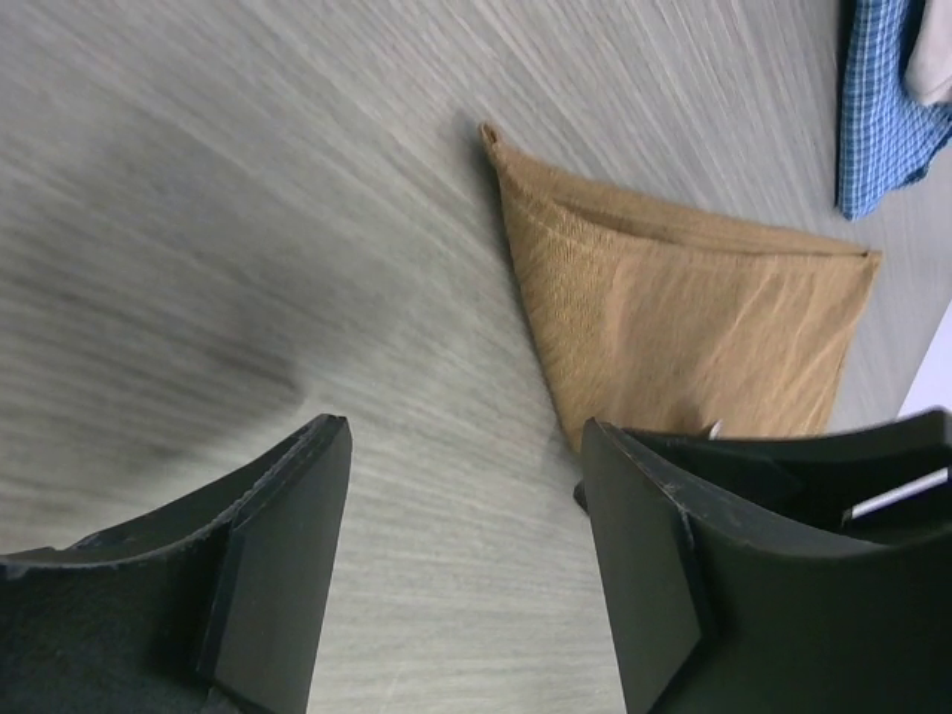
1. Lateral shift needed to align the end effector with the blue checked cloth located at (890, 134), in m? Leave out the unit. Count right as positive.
0.256
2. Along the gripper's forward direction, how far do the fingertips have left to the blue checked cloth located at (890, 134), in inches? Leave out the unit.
9.7
